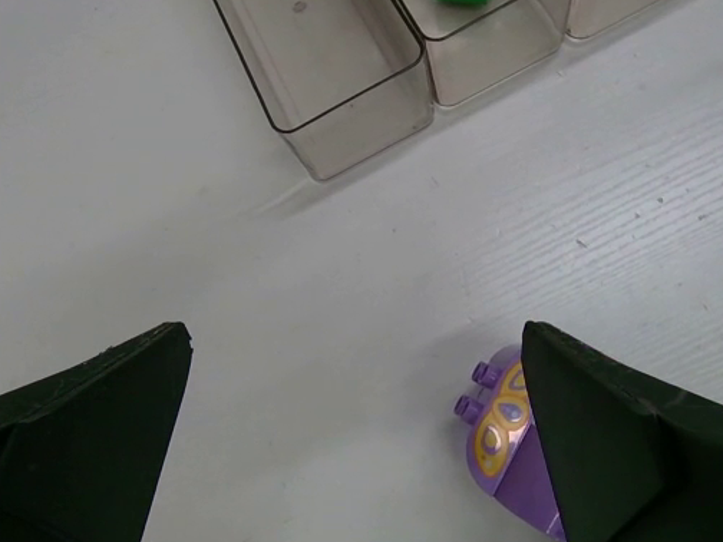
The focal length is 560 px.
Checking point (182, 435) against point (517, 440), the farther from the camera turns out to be point (182, 435).
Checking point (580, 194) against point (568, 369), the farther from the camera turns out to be point (580, 194).
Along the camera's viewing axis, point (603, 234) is 269 mm out.
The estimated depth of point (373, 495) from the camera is 264 mm.
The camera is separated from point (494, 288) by 275 mm.
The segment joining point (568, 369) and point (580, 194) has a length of 185 mm.
